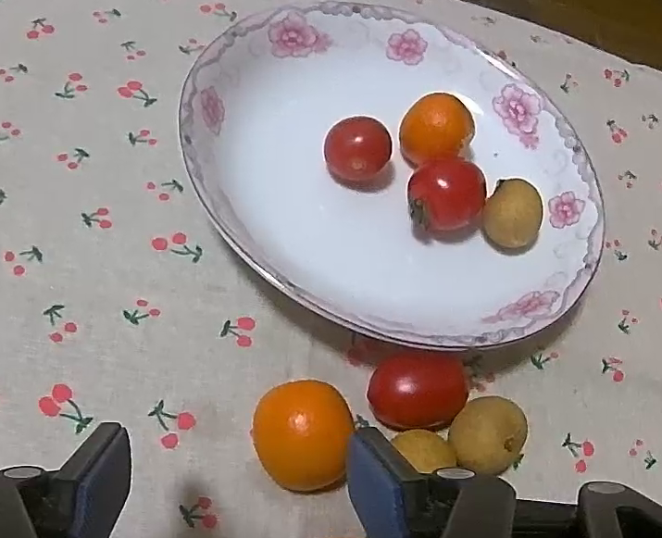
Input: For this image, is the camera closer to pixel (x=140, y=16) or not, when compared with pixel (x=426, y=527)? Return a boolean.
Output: False
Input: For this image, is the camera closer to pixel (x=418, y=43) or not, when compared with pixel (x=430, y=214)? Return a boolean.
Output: False
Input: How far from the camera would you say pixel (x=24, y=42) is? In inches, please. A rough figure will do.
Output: 12 inches.
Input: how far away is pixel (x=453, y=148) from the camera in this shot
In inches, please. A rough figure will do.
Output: 12 inches.
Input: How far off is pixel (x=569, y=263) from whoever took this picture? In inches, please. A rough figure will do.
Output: 11 inches.
